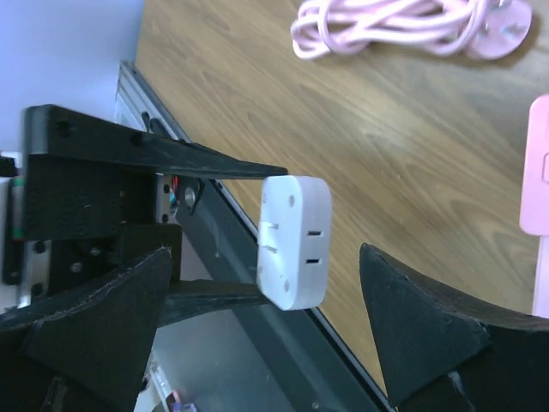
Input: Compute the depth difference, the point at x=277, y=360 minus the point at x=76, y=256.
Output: approx. 25.4 cm
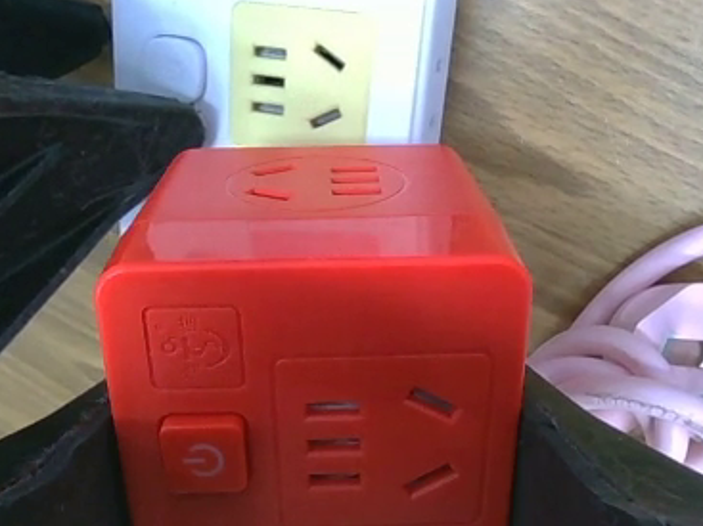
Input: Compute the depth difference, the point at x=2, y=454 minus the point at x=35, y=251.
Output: approx. -6.8 cm
